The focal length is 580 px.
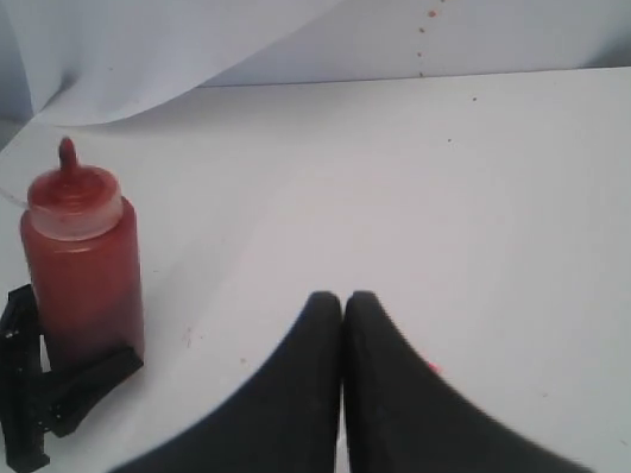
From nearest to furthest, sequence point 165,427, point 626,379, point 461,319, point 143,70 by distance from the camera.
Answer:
point 626,379, point 461,319, point 165,427, point 143,70

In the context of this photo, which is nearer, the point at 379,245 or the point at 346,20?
the point at 379,245

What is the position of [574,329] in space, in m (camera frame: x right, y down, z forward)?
(0.161, 0.058, 0.366)

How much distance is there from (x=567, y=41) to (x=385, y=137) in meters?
0.18

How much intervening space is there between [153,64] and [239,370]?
0.37m

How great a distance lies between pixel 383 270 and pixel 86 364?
22.7cm

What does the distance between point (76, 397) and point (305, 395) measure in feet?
1.23

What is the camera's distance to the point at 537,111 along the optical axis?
0.49 metres

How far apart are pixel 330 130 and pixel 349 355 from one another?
1.762 feet

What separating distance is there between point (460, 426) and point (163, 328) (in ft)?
1.69

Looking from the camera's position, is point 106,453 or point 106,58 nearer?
point 106,453

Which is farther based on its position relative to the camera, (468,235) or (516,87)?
(516,87)

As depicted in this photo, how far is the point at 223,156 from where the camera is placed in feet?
2.26

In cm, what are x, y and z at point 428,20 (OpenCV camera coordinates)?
(10.3, -19.6, 52.1)

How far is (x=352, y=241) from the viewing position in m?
0.51

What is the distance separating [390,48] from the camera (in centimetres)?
57.6

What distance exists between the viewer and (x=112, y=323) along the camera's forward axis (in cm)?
41.3

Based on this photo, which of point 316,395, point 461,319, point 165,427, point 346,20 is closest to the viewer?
point 316,395

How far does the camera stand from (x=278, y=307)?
50.2 cm

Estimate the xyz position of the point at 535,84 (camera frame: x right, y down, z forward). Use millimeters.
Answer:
(195, -134, 508)

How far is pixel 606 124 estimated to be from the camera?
44.5cm

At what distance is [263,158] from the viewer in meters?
0.65

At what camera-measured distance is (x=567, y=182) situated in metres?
0.43
